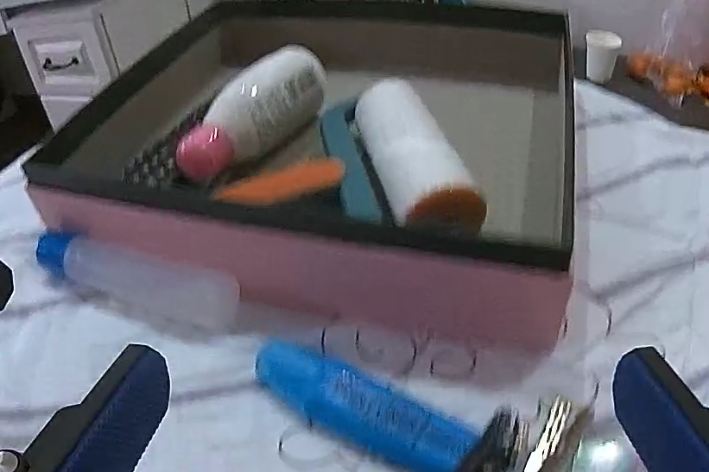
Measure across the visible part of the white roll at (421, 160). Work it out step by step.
True size ≈ 3.8 cm
Edge pixels: (380, 184), (450, 144)
Size in the image = √((450 - 380)² + (184 - 144)²) = 81 px
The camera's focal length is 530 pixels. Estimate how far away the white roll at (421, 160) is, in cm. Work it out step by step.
Distance from the camera = focal length × true size / size in the image = 530 × 3.8 / 81 = 24.9 cm
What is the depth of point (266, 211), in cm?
20.5
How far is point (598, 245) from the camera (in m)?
0.250
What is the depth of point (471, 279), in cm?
19.4
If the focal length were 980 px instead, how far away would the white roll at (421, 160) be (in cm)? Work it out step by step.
Distance from the camera = focal length × true size / size in the image = 980 × 3.8 / 81 = 46.0 cm
